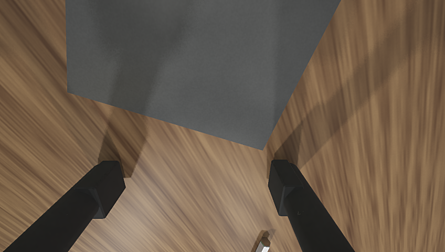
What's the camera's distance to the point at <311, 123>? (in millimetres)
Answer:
75
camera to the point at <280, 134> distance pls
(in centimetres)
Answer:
7.7
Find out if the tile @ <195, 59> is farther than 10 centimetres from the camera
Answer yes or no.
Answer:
no
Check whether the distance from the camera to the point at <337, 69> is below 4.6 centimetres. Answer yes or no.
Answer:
no
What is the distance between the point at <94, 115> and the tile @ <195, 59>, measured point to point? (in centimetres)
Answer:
4.9
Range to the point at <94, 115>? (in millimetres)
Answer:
72
